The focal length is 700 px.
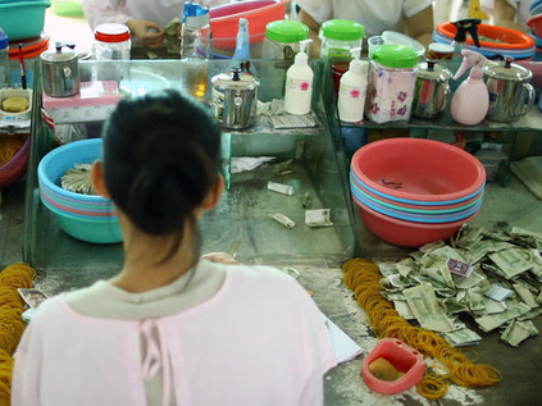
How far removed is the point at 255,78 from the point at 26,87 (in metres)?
0.86

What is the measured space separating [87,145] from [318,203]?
870 mm

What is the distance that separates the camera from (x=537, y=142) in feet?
9.96

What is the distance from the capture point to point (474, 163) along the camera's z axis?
2.46 meters

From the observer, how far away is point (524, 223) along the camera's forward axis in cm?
263

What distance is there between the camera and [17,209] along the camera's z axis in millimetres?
2367

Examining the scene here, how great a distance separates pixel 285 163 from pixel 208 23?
74cm

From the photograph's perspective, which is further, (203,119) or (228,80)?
(228,80)

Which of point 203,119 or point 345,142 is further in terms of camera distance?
point 345,142

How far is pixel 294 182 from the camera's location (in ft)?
8.93

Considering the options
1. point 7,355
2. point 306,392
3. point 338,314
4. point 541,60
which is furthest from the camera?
point 541,60

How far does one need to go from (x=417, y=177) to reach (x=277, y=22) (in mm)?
879

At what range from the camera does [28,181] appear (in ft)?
7.05

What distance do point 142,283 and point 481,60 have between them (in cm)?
186

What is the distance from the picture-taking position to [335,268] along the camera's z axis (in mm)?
2301

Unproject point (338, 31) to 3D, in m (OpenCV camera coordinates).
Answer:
(0.27, -0.70, 2.86)

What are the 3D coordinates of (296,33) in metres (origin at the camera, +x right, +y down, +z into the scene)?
(0.10, -0.69, 2.84)

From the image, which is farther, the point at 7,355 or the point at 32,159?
the point at 32,159

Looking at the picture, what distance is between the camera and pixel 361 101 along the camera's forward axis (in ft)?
8.03

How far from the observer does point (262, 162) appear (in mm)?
2793

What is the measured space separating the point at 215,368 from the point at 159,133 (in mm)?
421

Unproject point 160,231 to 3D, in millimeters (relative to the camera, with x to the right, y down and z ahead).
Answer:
(-187, 48, 1163)

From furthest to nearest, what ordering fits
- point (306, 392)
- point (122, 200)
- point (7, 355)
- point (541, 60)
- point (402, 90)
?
point (541, 60) → point (402, 90) → point (7, 355) → point (306, 392) → point (122, 200)
